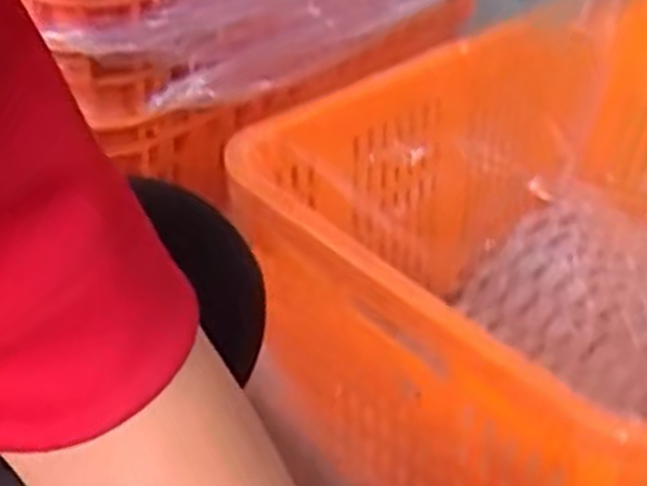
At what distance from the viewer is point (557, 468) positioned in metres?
0.53

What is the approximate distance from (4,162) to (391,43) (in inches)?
29.89

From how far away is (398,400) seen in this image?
64.0cm

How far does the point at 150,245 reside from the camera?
0.30 metres

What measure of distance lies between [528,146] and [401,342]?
0.31 meters

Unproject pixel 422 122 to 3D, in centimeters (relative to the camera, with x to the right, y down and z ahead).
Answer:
(8.3, -10.0, 79.9)

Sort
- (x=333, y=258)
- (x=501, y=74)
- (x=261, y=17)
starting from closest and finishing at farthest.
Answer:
1. (x=333, y=258)
2. (x=261, y=17)
3. (x=501, y=74)

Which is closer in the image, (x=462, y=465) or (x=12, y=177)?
(x=12, y=177)

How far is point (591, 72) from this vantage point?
0.94 meters

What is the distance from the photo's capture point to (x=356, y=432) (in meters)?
0.71

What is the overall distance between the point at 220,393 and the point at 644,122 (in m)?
0.75

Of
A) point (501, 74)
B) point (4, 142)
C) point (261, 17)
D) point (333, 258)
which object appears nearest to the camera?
point (4, 142)

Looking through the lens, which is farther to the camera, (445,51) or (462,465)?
(445,51)

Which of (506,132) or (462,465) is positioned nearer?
(462,465)

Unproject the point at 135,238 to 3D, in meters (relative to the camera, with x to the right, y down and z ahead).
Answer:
(-0.057, -0.001, 0.292)

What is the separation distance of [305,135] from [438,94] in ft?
0.42

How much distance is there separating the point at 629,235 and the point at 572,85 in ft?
0.54

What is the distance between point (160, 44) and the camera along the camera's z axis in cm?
67.0

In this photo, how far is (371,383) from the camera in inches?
25.89

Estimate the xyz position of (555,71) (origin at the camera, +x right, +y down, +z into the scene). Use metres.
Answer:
(0.236, -0.173, 0.968)

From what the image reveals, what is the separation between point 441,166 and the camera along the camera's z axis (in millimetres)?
829

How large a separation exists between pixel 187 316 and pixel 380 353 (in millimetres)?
341

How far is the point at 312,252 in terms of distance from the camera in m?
0.61
